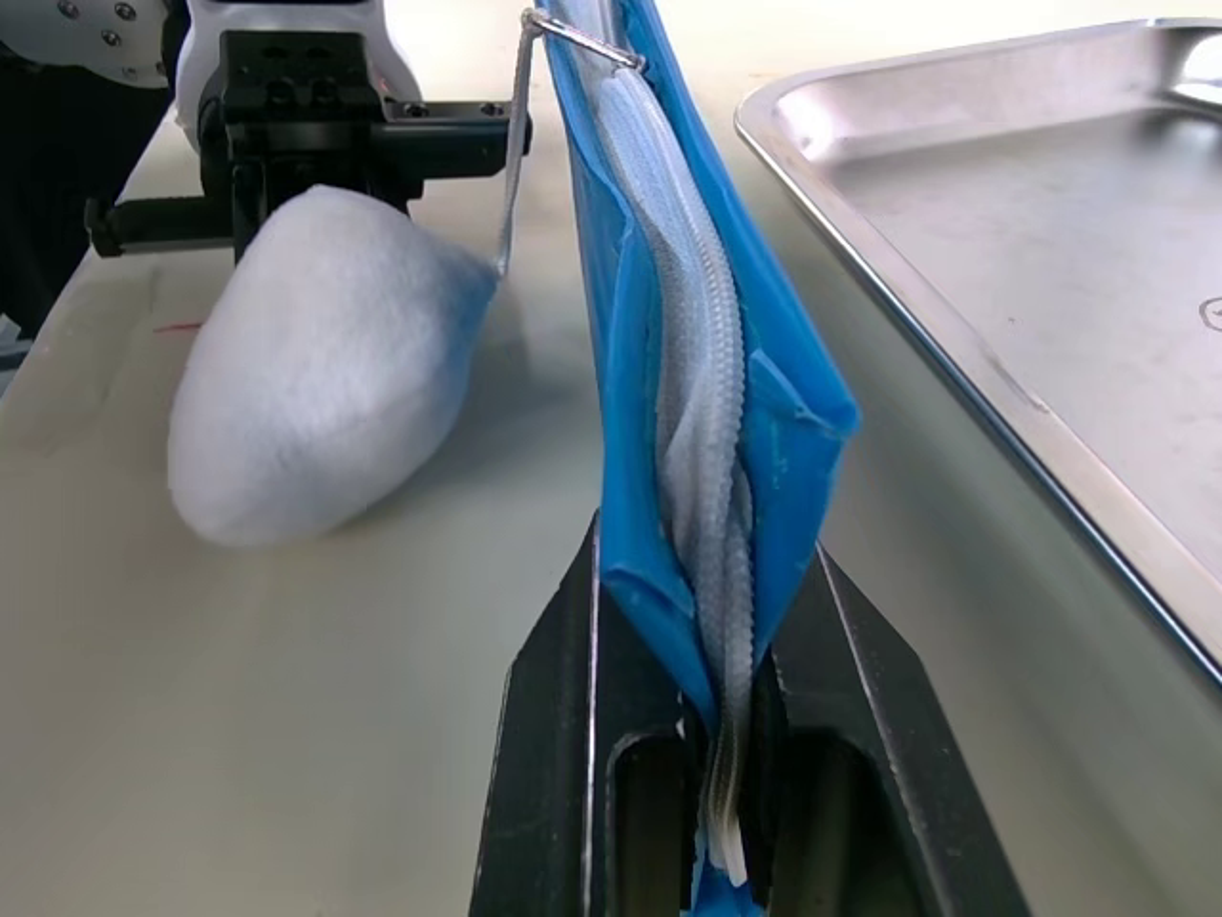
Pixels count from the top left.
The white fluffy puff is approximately 4.8 cm in width.
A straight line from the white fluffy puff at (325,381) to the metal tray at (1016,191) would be 22.6 cm long.
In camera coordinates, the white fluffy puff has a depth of 13.2 cm.
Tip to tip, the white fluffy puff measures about 7.1 cm.
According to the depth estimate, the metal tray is 24.1 cm from the camera.
